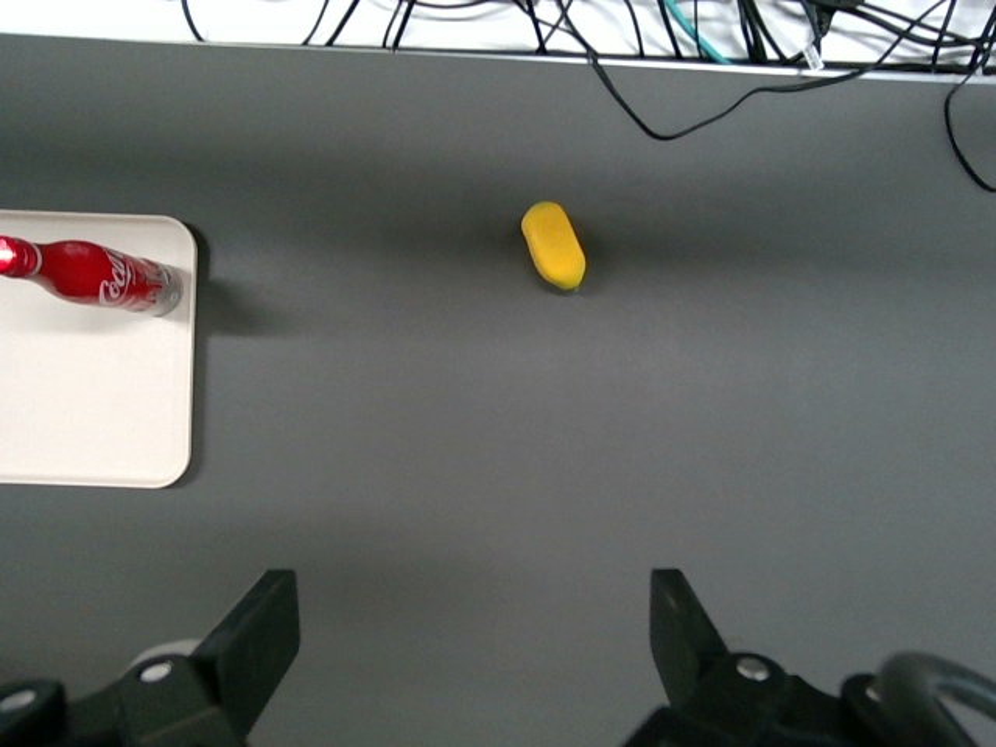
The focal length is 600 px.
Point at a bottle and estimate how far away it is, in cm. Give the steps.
Pixel: (78, 271)
Opposite edges: (85, 302), (94, 244)
Span in the image = sqrt((94 - 85)^2 + (302 - 244)^2) = 59 px
Actual span ≈ 4.8 cm
Depth = focal length * actual span / span in the image = 600 * 4.8 / 59 = 48.8 cm
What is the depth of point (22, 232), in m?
0.590
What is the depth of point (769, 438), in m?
0.601
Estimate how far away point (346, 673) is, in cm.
59.5
